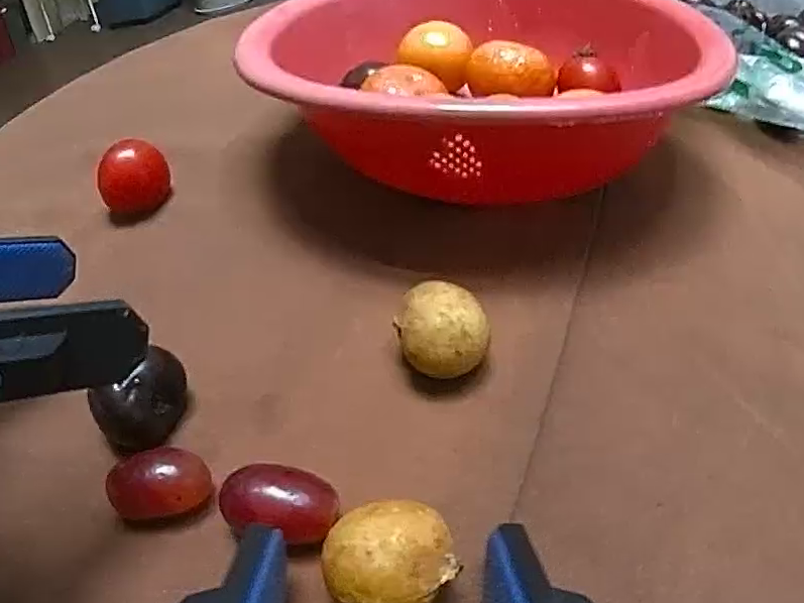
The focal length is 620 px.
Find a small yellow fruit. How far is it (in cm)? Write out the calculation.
Position in the image: (388, 560)
Endpoints: (325, 582), (451, 544)
Size in pixels = √((451 − 325)² + (582 − 544)²) = 132 px
Real size ≈ 2.6 cm
Distance = focal length × real size / size in pixels = 620 × 2.6 / 132 = 12.2 cm
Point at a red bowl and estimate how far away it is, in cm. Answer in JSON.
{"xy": [461, 150], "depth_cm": 17.9}
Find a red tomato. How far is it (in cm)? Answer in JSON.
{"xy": [130, 177], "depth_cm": 22.7}
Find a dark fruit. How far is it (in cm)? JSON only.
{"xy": [136, 414], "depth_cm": 15.4}
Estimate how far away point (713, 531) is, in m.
0.13
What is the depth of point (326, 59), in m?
0.26
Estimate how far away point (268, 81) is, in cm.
18.0
